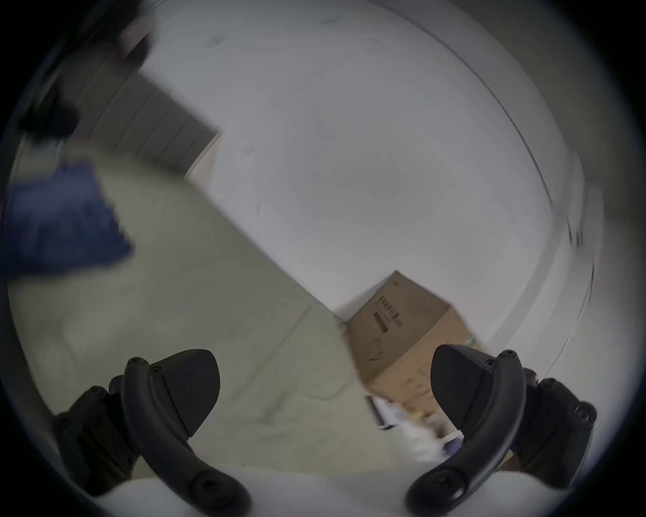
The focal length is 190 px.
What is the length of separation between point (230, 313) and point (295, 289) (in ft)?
1.902

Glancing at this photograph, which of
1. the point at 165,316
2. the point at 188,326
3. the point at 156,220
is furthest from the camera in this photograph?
the point at 156,220

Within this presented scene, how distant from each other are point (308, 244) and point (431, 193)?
90.6 cm

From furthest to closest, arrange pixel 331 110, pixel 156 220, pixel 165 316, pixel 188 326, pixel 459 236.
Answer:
pixel 459 236 > pixel 331 110 > pixel 156 220 > pixel 188 326 > pixel 165 316

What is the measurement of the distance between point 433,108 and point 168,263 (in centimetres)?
185.0

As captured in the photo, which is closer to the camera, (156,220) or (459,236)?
(156,220)

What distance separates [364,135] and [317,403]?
136.5cm

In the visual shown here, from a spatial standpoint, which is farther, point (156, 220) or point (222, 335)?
point (156, 220)

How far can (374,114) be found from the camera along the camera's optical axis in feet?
3.347

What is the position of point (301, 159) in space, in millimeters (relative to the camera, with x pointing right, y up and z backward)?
(-131, 605, -1065)

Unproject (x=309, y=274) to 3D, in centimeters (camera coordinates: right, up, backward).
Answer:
(-8.1, -9.9, -118.9)

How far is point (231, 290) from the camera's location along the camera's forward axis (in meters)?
0.599

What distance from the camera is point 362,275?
1.209 m

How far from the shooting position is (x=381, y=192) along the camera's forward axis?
112.0cm

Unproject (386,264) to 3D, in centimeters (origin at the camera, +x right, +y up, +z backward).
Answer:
(41.2, -3.5, -120.4)

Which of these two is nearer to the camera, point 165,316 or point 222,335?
point 165,316

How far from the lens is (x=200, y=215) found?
87.0 centimetres

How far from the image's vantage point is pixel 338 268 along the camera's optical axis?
1.194m

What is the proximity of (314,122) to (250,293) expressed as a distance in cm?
107.6

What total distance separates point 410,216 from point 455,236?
41.6 cm

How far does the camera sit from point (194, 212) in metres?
0.845

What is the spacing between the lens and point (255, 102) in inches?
37.96

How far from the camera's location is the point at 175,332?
30.4cm
